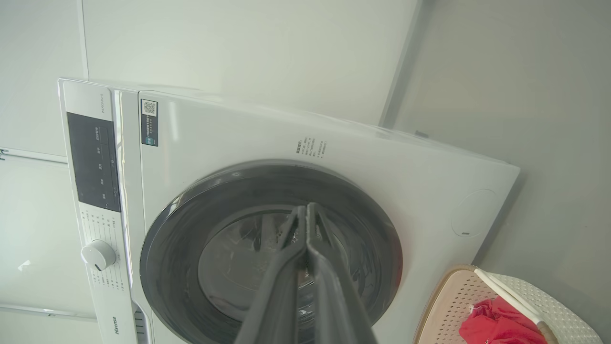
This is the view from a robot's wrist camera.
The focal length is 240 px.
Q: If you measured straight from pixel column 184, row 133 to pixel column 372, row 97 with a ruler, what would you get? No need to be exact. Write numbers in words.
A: Seven hundred twenty millimetres
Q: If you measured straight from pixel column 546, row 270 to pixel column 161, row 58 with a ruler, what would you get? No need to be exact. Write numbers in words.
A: One thousand eighty-five millimetres
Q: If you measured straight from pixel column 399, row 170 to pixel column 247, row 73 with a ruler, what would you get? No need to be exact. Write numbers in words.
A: Six hundred twenty-five millimetres
